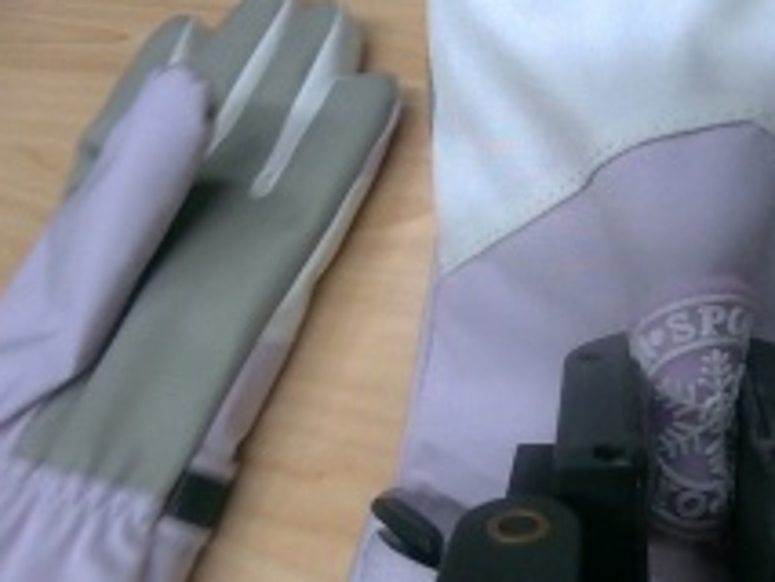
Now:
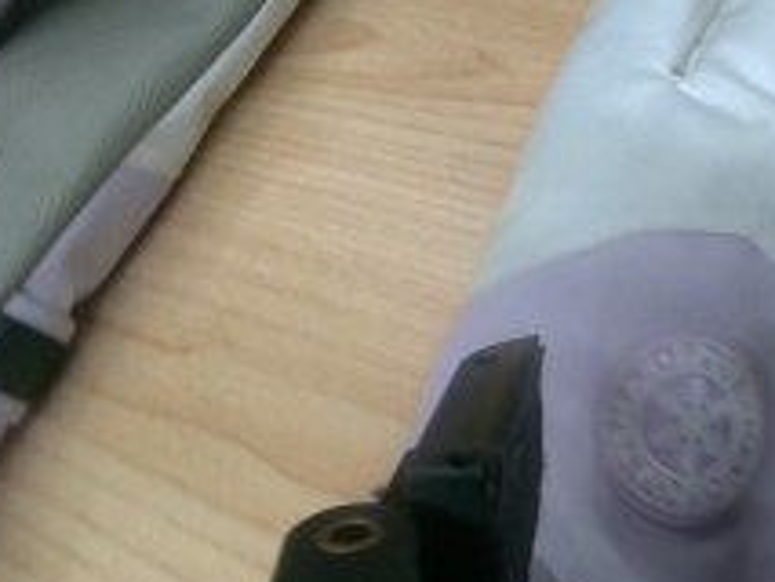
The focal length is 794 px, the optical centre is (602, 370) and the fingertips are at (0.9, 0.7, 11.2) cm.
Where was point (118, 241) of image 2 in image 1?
[258, 398]
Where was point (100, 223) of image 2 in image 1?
[248, 387]
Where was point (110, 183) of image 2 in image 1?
[252, 356]
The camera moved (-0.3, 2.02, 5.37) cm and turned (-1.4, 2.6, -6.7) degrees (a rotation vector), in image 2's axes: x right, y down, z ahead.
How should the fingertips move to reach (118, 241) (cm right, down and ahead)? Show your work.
In image 1: (258, 398)
Lens distortion: small
Without the rotation = (258, 398) rotated by (1.4, -2.6, 6.7) degrees = (215, 336)
Shift in x = 215 − 118 = 97 px
Pixels from centre = 215 − 602 = -387 px
Depth = (focal length × move right − pixels from centre × move ahead) / shift = (794 × (-0.3) − (-387) × 5.37) / 97 = (-238.2 − (-2078.19)) / 97 = 1839.99 / 97 = 19.0 cm
Right of the camera = (x − centre x) × depth / focal length = (118 − 602) × 19.0 / 794 = -11.6 cm
Down from the camera = (y − centre y) × depth / focal length = (241 − 370) × 19.0 / 794 = -3.1 cm
Offset = (right, down, depth) − fingertips = (-11.6, -3.1, 19.0) − (0.9, 0.7, 11.2) = (-12.5, -3.8, 7.8) cm
If I closed now, would that point be between the fingertips? no
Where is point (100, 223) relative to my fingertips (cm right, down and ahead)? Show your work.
In image 1: (248, 387)
Lens distortion: small
Without the rotation = (248, 387) rotated by (1.4, -2.6, 6.7) degrees = (205, 323)
Shift in x = 205 − 100 = 105 px
Pixels from centre = 205 − 602 = -397 px
Depth = (focal length × move right − pixels from centre × move ahead) / shift = (794 × (-0.3) − (-397) × 5.37) / 105 = (-238.2 − (-2131.89)) / 105 = 1893.69 / 105 = 18.0 cm
Right of the camera = (x − centre x) × depth / focal length = (100 − 602) × 18.0 / 794 = -11.4 cm
Down from the camera = (y − centre y) × depth / focal length = (223 − 370) × 18.0 / 794 = -3.3 cm
Offset = (right, down, depth) − fingertips = (-11.4, -3.3, 18.0) − (0.9, 0.7, 11.2) = (-12.3, -4.0, 6.8) cm
If I closed now, would that point be between the fingertips? no
